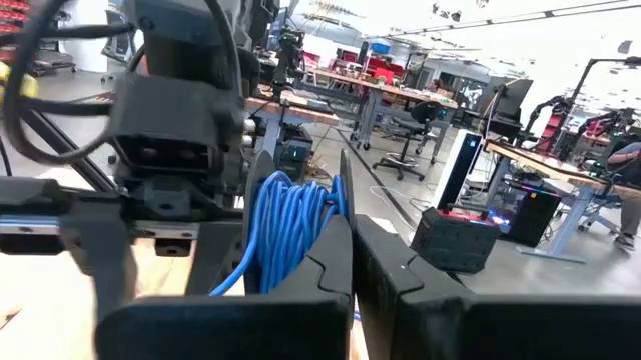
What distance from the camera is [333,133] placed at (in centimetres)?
553.9

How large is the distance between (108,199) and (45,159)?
0.129 ft

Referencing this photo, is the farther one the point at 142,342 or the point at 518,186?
the point at 518,186

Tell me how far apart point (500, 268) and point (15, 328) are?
9.178 ft

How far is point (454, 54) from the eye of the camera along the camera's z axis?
5.209 metres

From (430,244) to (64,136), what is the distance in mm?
2064

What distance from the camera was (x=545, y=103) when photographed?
331.4cm

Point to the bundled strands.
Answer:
[331,204]

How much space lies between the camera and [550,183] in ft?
9.651

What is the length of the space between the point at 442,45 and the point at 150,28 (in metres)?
5.935

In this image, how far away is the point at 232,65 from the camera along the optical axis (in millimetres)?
181

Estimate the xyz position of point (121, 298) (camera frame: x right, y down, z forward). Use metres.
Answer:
(-0.098, 0.060, 0.157)

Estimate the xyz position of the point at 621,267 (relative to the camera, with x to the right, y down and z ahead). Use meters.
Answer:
(2.862, 0.864, 3.003)

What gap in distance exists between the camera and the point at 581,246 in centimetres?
326.7

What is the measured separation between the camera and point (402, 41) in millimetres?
5491

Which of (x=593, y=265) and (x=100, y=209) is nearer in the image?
(x=100, y=209)

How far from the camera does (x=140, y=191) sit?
17.7 centimetres

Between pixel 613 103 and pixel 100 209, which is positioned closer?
pixel 100 209
